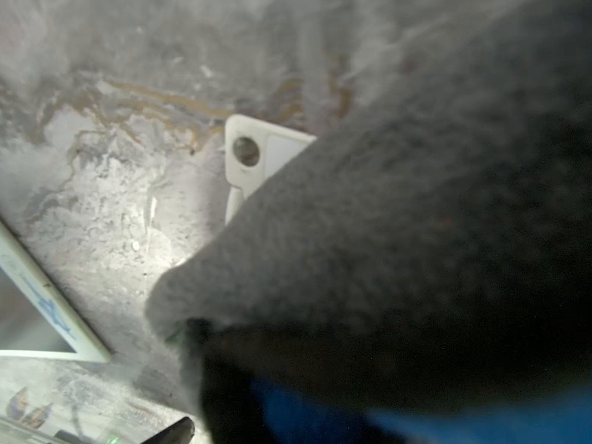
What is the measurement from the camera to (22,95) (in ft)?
0.324

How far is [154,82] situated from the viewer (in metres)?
0.081

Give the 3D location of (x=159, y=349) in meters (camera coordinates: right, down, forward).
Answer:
(-0.080, 0.069, 0.151)

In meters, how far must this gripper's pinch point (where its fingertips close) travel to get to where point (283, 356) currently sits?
0.037

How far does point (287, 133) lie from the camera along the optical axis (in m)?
0.075

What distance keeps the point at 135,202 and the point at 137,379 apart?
0.449ft

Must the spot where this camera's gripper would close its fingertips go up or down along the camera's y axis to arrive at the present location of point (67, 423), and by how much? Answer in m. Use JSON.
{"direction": "down", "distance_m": 0.144}

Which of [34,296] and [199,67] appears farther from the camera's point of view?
[34,296]

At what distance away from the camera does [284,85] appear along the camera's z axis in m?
0.069

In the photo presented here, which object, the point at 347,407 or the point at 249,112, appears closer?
the point at 347,407

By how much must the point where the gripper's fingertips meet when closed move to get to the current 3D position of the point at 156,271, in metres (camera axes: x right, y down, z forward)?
(-0.071, -0.028, 0.025)

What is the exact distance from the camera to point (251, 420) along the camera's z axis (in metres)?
0.063

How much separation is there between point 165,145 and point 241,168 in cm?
2.9

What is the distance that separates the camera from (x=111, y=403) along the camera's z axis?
0.209m

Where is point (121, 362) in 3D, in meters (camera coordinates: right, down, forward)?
(-0.116, 0.087, 0.172)

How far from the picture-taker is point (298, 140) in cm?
7.5

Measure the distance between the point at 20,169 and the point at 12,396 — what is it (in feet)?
1.013

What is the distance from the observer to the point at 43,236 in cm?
13.4

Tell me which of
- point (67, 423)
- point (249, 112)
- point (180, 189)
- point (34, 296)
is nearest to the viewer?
point (249, 112)

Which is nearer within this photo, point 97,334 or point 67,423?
point 97,334

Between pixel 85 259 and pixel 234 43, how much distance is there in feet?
0.420

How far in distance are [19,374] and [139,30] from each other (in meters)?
0.322

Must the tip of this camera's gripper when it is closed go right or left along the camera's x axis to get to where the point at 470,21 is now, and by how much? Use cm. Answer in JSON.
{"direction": "right", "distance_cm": 3.5}

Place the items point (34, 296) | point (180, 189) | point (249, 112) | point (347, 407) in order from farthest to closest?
point (34, 296) → point (180, 189) → point (249, 112) → point (347, 407)

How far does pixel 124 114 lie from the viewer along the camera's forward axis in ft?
0.291

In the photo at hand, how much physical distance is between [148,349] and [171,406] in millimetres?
56

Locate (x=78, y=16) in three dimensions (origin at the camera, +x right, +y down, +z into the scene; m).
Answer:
(-0.067, -0.059, 0.079)
